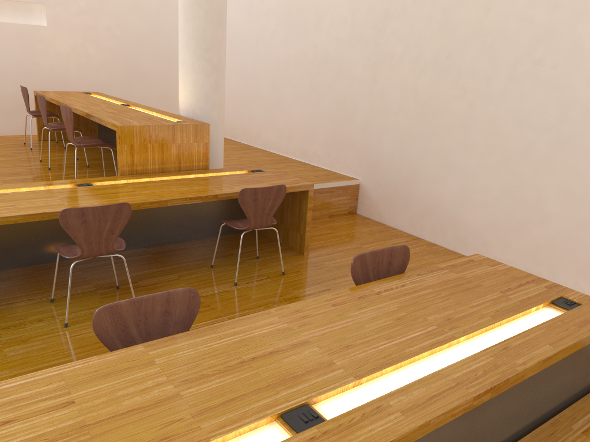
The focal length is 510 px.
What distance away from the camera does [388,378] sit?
5.28ft

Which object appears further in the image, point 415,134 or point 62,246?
point 415,134

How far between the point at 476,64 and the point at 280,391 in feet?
11.6

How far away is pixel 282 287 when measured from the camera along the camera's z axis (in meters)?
3.59

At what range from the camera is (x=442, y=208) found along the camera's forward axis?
462 cm

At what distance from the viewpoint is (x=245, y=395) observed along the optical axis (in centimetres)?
145

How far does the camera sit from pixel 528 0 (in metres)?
3.75

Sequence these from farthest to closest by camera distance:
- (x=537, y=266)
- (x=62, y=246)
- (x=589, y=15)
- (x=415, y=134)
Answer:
1. (x=415, y=134)
2. (x=537, y=266)
3. (x=589, y=15)
4. (x=62, y=246)

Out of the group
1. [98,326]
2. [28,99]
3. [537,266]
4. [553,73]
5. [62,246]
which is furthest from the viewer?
[28,99]

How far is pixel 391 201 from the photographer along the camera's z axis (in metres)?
5.11

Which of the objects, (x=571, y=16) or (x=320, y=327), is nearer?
(x=320, y=327)

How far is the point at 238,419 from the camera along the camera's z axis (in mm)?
1351

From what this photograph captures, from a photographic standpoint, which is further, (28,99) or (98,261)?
(28,99)

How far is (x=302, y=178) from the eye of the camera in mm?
5305

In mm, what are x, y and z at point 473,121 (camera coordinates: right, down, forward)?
(1482, -826, 4248)

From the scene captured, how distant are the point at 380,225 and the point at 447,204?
806 mm

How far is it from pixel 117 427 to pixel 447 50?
4050mm

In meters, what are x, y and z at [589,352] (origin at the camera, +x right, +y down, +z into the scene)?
(1.16, 0.52, 2.02)

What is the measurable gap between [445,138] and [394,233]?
1.02 meters

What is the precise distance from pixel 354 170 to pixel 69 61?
13.7 feet

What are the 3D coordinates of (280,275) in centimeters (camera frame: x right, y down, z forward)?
(-11, 41, 378)

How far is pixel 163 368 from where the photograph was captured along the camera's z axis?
155cm

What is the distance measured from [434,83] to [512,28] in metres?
0.80
